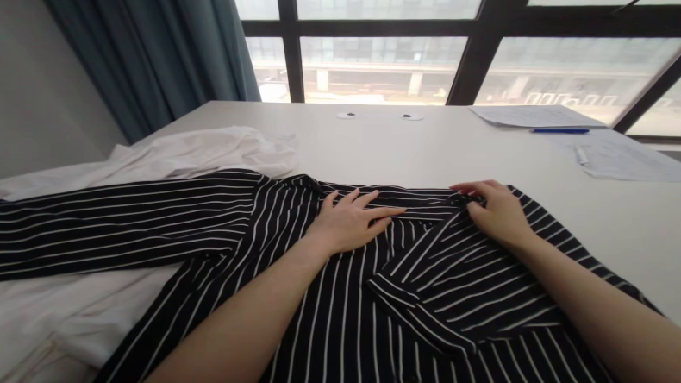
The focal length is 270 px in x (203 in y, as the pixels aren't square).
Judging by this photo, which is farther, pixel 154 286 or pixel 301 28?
pixel 301 28

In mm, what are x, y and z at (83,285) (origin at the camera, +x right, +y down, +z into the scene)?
(-237, 114, 242)

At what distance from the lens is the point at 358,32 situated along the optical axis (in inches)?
46.53

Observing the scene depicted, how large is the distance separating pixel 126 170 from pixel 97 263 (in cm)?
17.9

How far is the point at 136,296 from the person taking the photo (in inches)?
10.05

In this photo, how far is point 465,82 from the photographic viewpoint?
1.216m

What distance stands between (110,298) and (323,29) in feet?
4.497

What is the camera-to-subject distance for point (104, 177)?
0.348 meters

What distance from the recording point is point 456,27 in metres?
1.101

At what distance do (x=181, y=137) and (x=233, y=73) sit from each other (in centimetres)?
82.4

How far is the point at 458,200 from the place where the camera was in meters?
0.434

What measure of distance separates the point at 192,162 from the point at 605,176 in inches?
29.32

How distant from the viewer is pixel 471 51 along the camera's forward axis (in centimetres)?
114.4

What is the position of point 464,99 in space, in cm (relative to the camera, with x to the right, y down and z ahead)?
(58.5, -57.7, 127.9)

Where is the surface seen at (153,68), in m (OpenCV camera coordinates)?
(-0.758, -0.664, 1.040)

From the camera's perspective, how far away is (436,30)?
1.127 m

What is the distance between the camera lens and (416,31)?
1.131 m

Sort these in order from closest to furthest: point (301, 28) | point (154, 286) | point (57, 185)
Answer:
point (154, 286), point (57, 185), point (301, 28)

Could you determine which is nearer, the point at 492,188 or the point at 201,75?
the point at 492,188

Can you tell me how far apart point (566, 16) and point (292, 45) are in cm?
108.3

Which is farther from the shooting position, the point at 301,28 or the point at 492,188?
the point at 301,28

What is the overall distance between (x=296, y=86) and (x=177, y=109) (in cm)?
56.3

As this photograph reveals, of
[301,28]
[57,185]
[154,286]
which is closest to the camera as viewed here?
[154,286]
